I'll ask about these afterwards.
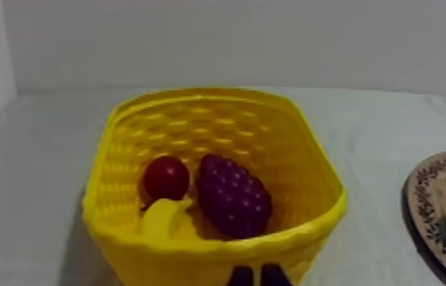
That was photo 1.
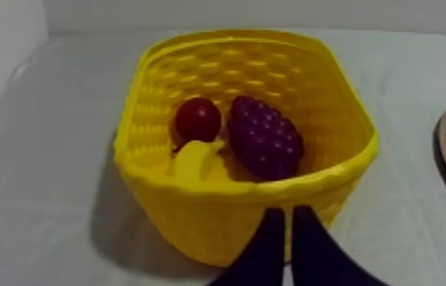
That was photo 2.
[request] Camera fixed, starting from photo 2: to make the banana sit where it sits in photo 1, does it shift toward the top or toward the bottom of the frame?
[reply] Toward the bottom
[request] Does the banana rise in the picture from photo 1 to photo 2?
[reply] Yes
